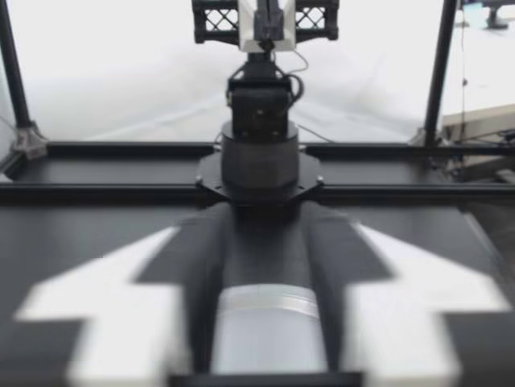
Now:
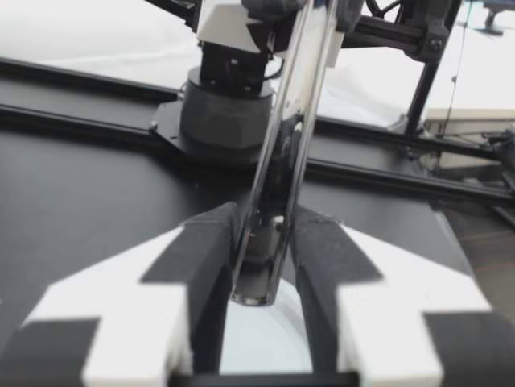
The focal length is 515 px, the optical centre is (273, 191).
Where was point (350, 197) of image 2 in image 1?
[383, 214]
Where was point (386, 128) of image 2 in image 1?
[407, 143]
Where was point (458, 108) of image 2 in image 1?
[471, 110]
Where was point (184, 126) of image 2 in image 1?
[225, 175]
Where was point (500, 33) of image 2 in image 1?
[505, 26]
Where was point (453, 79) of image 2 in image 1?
[464, 83]
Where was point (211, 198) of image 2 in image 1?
[259, 236]
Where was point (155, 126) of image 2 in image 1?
[200, 180]
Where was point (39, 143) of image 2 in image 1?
[104, 211]
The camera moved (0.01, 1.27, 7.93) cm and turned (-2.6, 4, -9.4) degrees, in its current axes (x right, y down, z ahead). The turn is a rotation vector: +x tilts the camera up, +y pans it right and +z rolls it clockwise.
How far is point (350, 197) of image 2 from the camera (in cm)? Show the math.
In image 1: (383, 214)
Lens distortion: small
Without the rotation = (383, 214) rotated by (2.6, -4, 9.4) degrees = (343, 205)
Disparity in y = 205 - 197 = 8 px, too small to triangulate
Depth by eye ≈ 69.2 cm
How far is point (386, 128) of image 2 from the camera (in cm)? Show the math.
In image 1: (407, 143)
Lens distortion: small
Without the rotation = (407, 143) rotated by (2.6, -4, 9.4) degrees = (378, 140)
Disparity in y = 140 - 128 = 12 px
Pixels from centre = 140 - 191 = -51 px
Depth = (focal length × move down - pixels from centre × move ahead) / disparity = (515 × 1.27 - (-51) × 7.93) / 12 = (654.05 - (-404.43)) / 12 = 1058.48 / 12 = 88.2 cm
